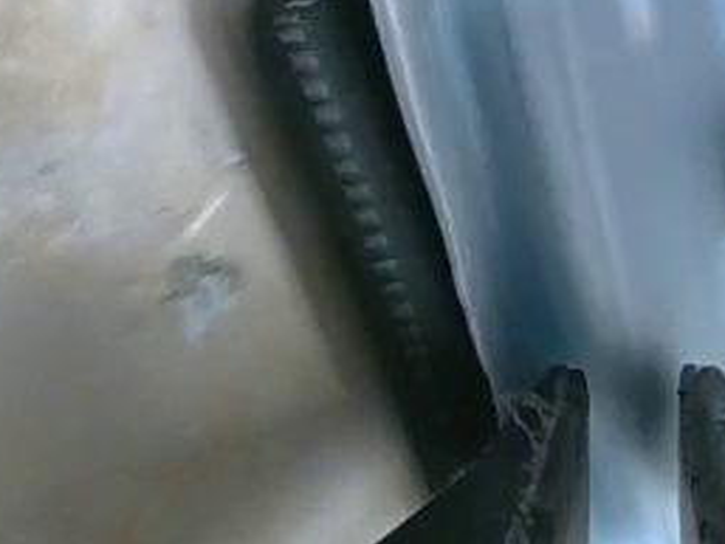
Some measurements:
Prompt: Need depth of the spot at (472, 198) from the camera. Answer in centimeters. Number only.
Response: 13.6

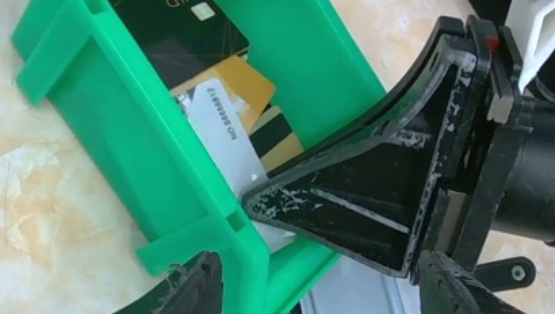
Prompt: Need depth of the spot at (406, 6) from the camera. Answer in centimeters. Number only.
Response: 46.8

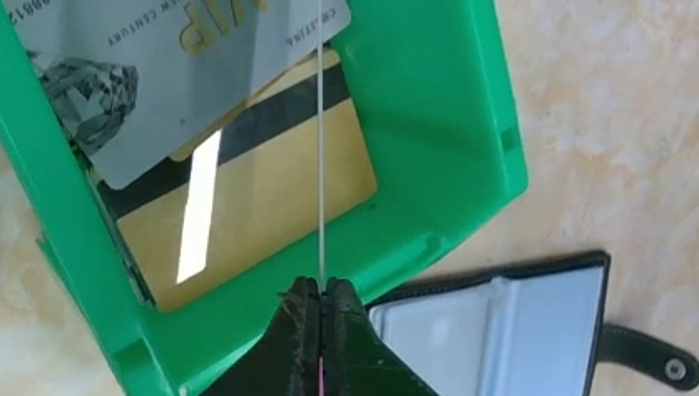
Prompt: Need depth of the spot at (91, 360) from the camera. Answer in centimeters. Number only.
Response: 22.9

